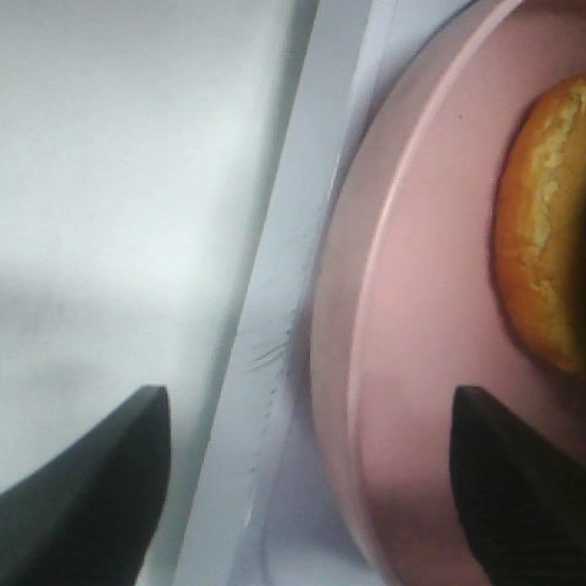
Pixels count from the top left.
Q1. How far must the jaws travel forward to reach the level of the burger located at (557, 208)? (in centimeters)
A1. Around 8.9 centimeters

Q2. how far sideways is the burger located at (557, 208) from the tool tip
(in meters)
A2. 0.080 meters right

